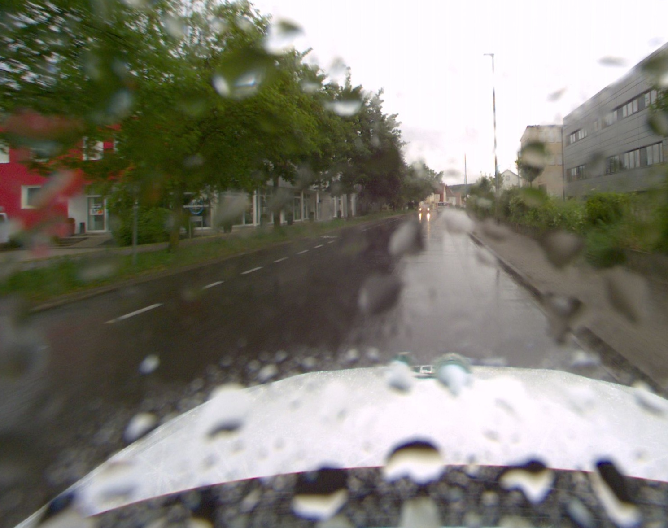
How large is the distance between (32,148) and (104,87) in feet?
5.73

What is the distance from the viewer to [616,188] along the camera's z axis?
29.2ft

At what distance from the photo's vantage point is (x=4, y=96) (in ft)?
24.4

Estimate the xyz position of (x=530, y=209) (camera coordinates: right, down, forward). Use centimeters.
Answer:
(716, -190, 1463)

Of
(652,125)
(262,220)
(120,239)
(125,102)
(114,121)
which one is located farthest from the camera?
(262,220)

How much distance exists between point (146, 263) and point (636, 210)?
10.8 metres

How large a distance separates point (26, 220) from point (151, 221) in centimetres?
1011

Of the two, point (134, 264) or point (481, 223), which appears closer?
point (134, 264)

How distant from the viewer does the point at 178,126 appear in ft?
36.6

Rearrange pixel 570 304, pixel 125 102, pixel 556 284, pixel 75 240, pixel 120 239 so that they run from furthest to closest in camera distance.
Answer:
pixel 75 240
pixel 120 239
pixel 125 102
pixel 556 284
pixel 570 304

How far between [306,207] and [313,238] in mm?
30157

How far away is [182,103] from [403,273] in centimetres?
581

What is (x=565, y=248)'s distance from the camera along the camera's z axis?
11155mm

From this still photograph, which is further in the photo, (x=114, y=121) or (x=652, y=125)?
(x=652, y=125)

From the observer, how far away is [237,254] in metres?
13.8

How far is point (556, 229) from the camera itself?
11.9 meters

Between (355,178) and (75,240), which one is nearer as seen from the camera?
(75,240)

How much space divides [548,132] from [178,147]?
57766mm

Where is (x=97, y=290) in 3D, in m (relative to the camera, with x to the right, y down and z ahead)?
(-3.91, 0.36, 8.69)

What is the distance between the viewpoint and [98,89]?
28.9ft

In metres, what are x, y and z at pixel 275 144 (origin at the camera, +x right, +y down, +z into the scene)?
(-1.90, -4.14, 15.50)

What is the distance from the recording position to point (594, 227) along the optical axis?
9013 millimetres

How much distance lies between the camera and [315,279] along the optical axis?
30.3 feet
